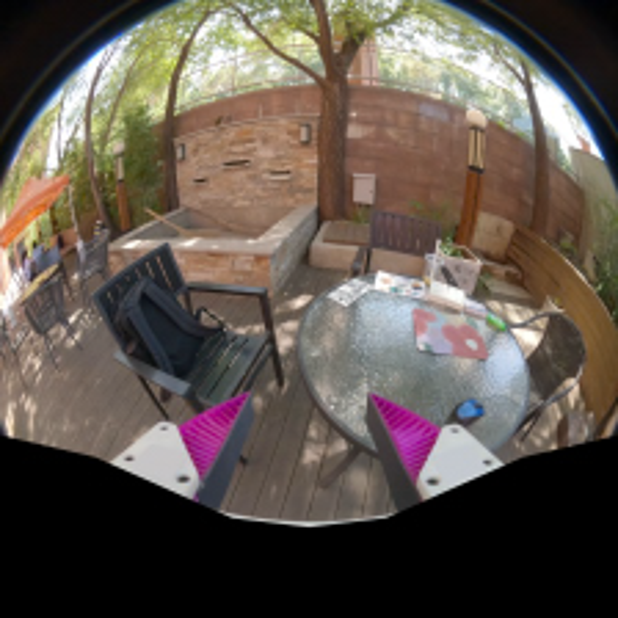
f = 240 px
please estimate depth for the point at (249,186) About 3.33 m
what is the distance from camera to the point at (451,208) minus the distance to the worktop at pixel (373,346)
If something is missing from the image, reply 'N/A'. About 2.38 m
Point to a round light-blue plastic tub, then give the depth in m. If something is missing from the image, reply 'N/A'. N/A
